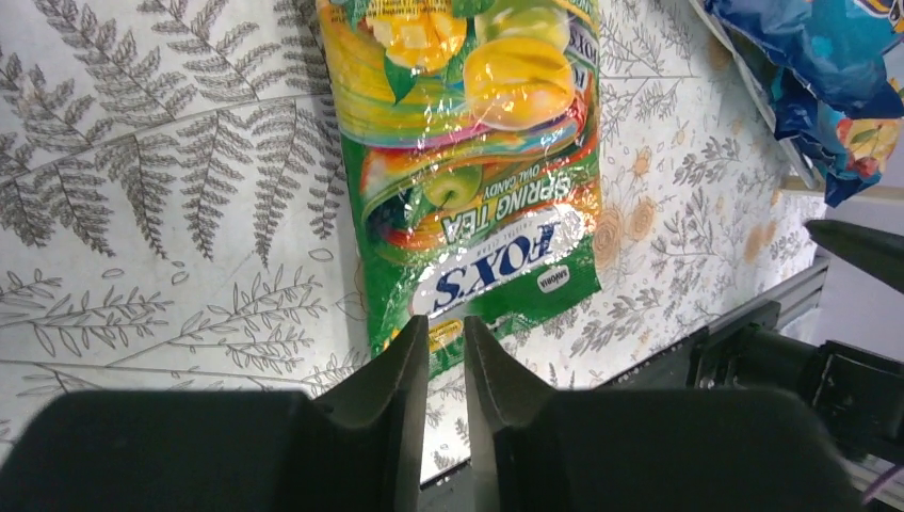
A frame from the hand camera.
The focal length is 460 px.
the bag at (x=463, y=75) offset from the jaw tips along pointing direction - 6.0 centimetres
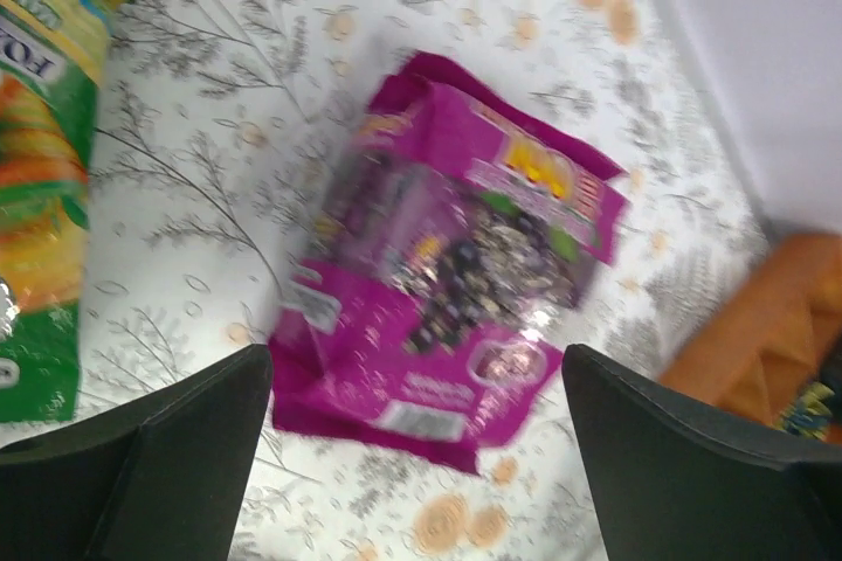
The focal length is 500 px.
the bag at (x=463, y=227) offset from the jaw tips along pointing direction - 6.4 centimetres
